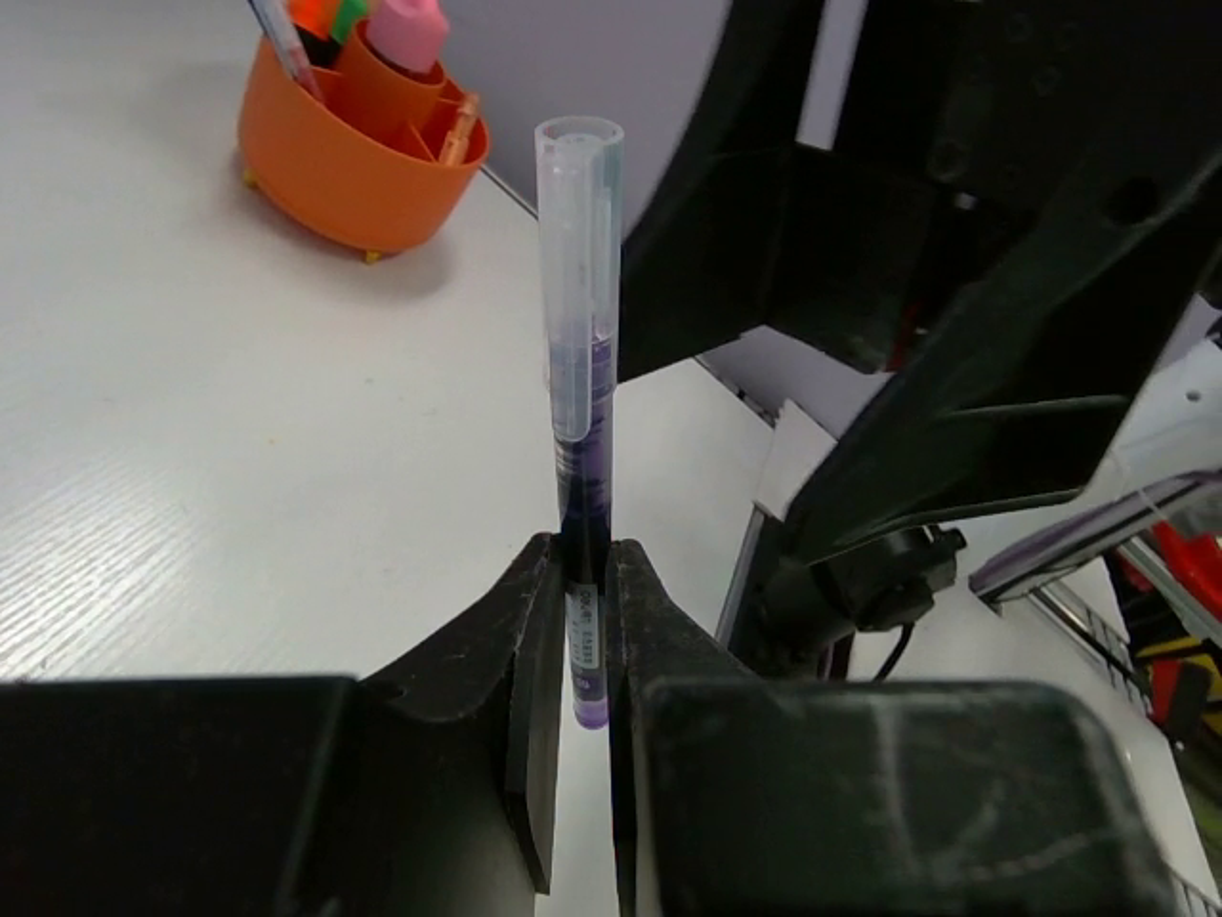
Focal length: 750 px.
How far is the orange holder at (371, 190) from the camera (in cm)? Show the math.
Actual size ≈ 10.9 cm
Edges: (306, 224), (390, 68)
Size in pixels = √((390 - 306)² + (224 - 68)²) = 177 px
Distance = focal length · actual size / size in pixels = 750 · 10.9 / 177 = 46.2 cm
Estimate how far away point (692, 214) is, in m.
0.170
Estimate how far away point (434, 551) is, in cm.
41.3
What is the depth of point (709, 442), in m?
0.646
